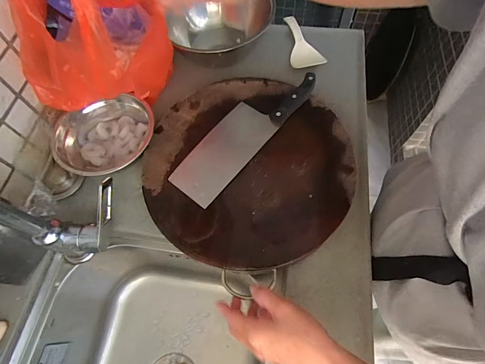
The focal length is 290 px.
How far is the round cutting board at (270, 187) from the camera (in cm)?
46.6
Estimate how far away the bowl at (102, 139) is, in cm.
48.9
